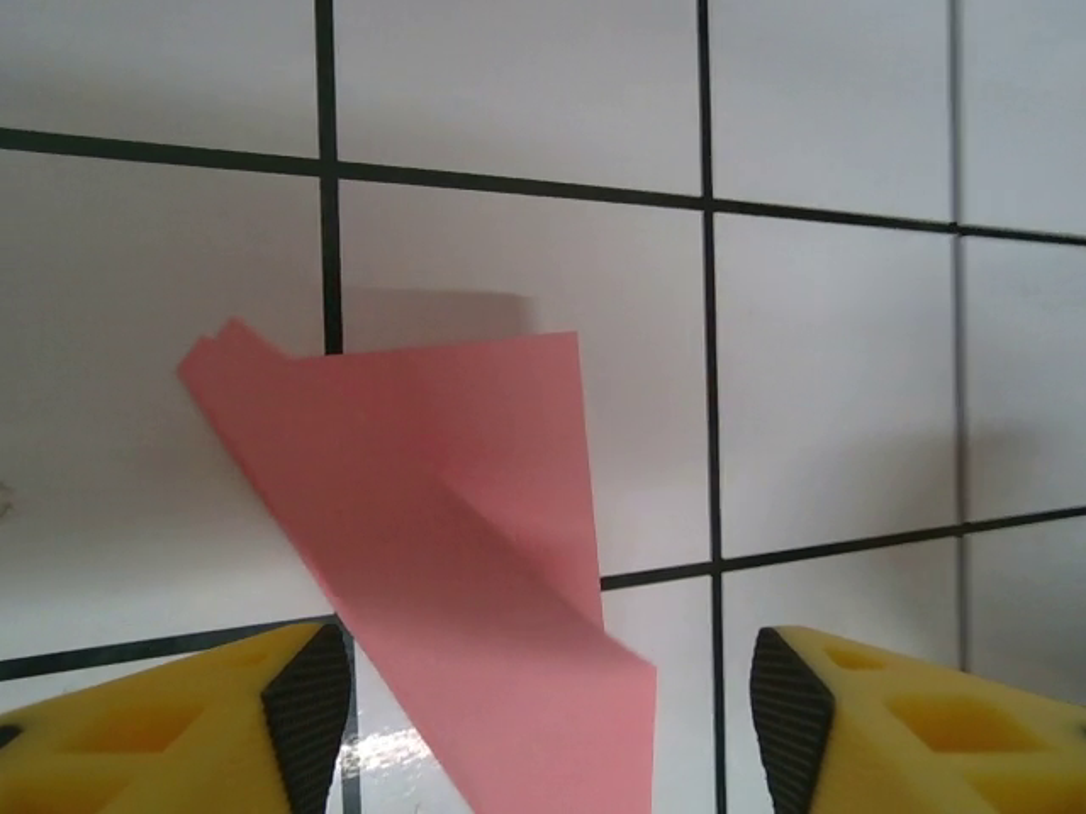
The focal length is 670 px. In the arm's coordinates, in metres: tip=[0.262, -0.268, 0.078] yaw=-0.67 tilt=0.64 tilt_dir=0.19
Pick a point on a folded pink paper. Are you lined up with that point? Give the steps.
Folded pink paper: at (442, 545)
Going straight down, the gripper lands at: (426, 566)
Offset right in the image: about 0.003 m
Offset up in the image: about 0.004 m
Image right, in the arm's axes = (cos(yaw), sin(yaw)) = (cos(-0.67), sin(-0.67)) = (0.784, -0.621)
Image up, in the arm's axes = (-sin(yaw), cos(yaw)) = (0.621, 0.784)
Move = offset right * image right + offset up * image up = 0.003 * (0.784, -0.621) + 0.004 * (0.621, 0.784) = (0.005, 0.001) m
Goal = tip + move = (0.262, -0.268) + (0.005, 0.001) = (0.267, -0.267) m
Distance to move = sqrt(0.005^2 + 0.001^2) = 0.005 m
Lined up (within 0.02 m)? 0.005 < 0.02, so yes
